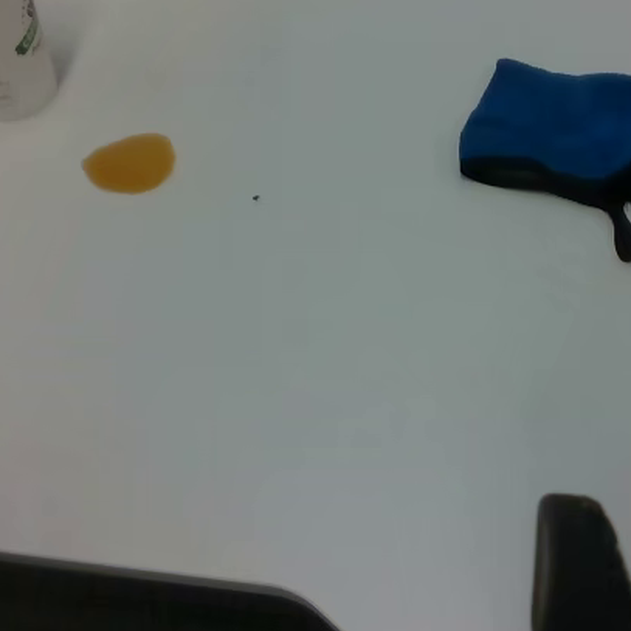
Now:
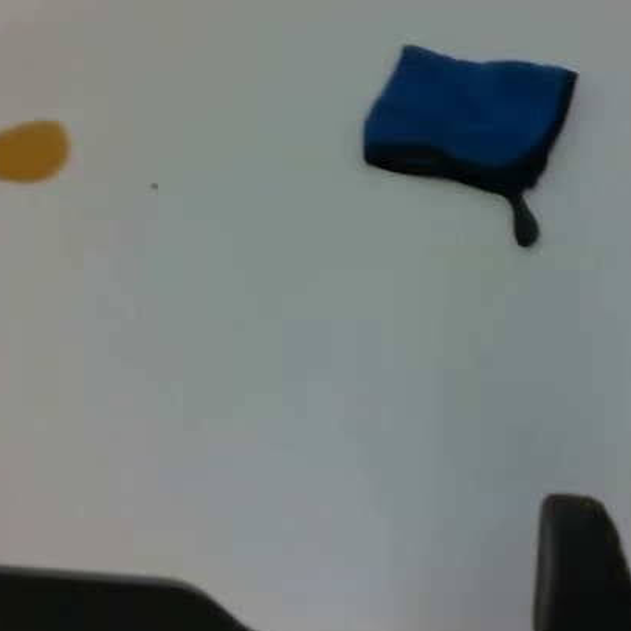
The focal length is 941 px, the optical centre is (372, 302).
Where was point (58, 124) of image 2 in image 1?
[164, 137]
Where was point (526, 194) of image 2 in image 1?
[627, 208]
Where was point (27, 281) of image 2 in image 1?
[131, 287]
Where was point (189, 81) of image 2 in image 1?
[289, 96]
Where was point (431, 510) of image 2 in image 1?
[529, 524]
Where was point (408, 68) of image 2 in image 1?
[503, 82]
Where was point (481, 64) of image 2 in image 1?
[578, 77]
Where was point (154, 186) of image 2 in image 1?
[256, 198]
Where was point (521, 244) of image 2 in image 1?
[623, 259]
